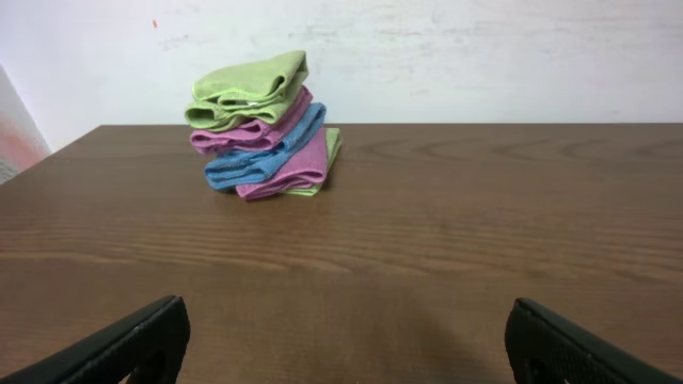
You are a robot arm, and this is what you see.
**gripper to the purple soft cloth at column 254, row 137: go left or go right?**
left

**With 50cm more along my pointing direction, would I still be short of the purple soft cloth at column 254, row 137? Write 1 for yes and 0 for no.**
0

**What left-right shift would put the TCP in line with the light-blue soft cloth at column 240, row 166, in centimeters?**
12.1 to the left

**the depth at the light-blue soft cloth at column 240, row 166, in centimeters? Digits only.**
40.8

